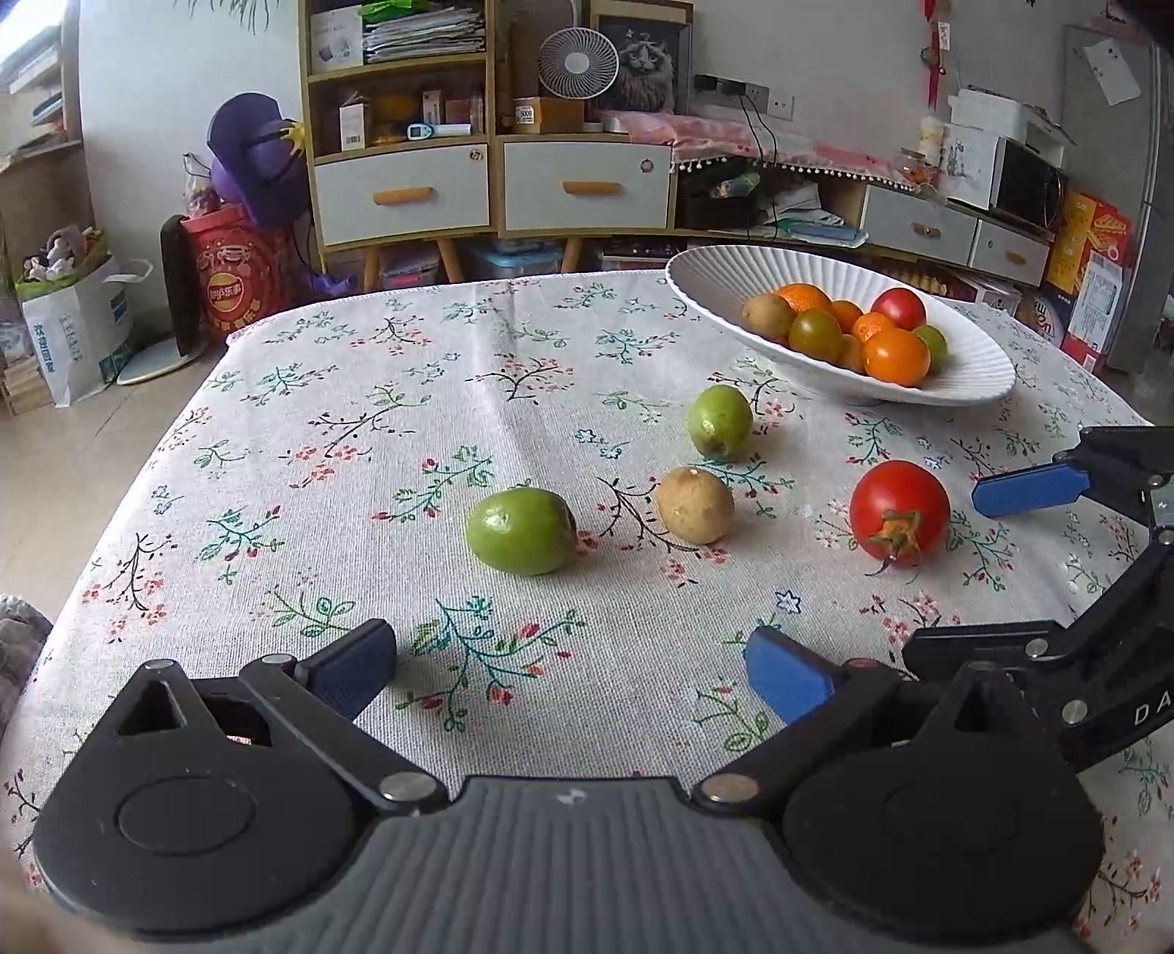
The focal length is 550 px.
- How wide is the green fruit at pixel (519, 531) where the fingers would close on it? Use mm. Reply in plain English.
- Measured across, the green fruit at pixel (519, 531) comes to 34 millimeters.
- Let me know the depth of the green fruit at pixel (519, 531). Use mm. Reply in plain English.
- In this image, the depth of the green fruit at pixel (519, 531) is roughly 159 millimeters.
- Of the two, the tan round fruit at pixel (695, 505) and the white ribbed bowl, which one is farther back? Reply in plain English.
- Of the tan round fruit at pixel (695, 505) and the white ribbed bowl, the one farther from the camera is the white ribbed bowl.
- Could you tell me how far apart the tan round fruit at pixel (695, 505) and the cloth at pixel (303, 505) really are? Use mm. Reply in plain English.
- As the crow flies, the tan round fruit at pixel (695, 505) to the cloth at pixel (303, 505) is 145 millimeters.
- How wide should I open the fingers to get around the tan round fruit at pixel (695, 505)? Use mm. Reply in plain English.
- The estimated width of the tan round fruit at pixel (695, 505) is 27 millimeters.
